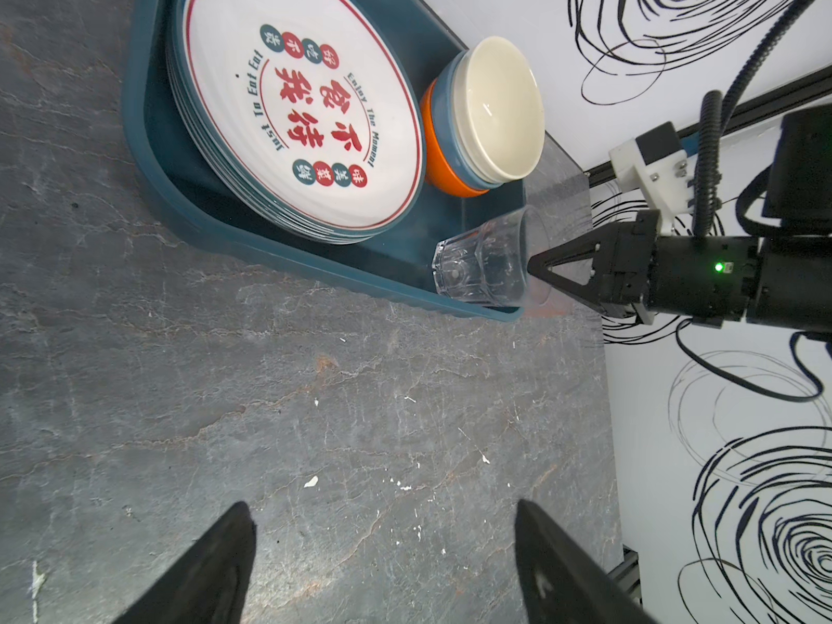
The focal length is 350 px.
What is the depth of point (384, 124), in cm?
31.4
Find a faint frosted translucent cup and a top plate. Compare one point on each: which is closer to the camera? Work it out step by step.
Faint frosted translucent cup: at (481, 261), depth ≈ 31.5 cm
Top plate: at (304, 94), depth ≈ 26.8 cm
Compare the depths: 26.8 < 31.5
Closer to the camera: top plate
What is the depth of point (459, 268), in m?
0.333
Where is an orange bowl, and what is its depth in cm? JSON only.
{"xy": [443, 178], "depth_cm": 34.0}
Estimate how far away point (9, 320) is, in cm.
17.1
